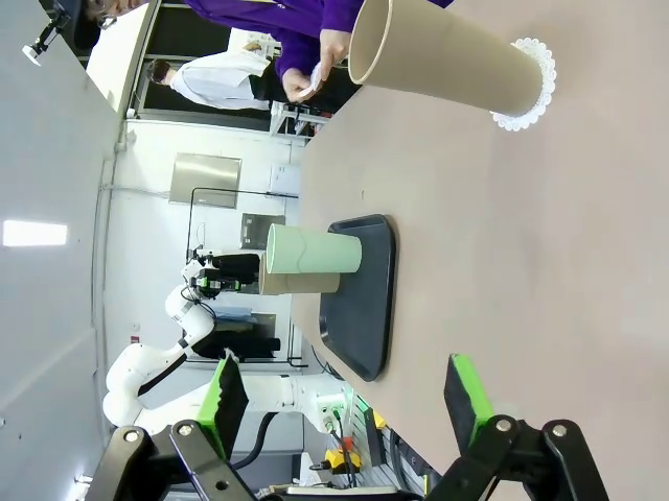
**please estimate depth for point (281, 181)
Measure in cm.**
446.4cm

**Identify the one closer to the camera: point (385, 448) or point (365, 347).**
Point (365, 347)

**I'm trying to figure out if point (496, 344) or point (346, 117) is closer to the camera. Which?**
Point (496, 344)

